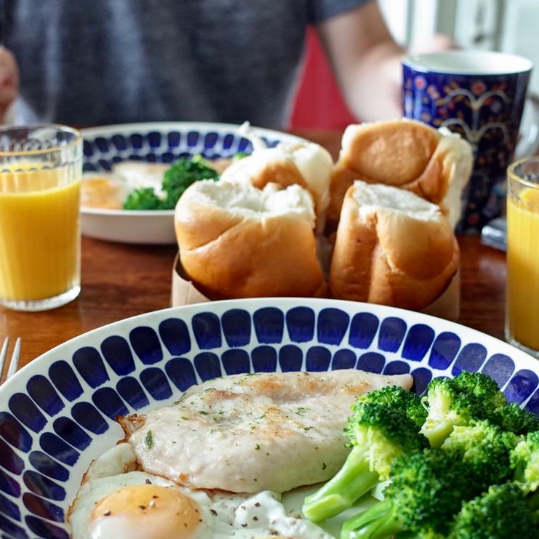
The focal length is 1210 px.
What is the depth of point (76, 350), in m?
0.528
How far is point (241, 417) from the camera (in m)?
0.511
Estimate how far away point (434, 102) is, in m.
0.684
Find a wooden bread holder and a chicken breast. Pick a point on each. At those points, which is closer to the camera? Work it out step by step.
Wooden bread holder: pixel (193, 294), depth: about 59.3 cm
Chicken breast: pixel (253, 428), depth: about 49.7 cm
Comparison: 49.7 < 59.3
Closer: chicken breast
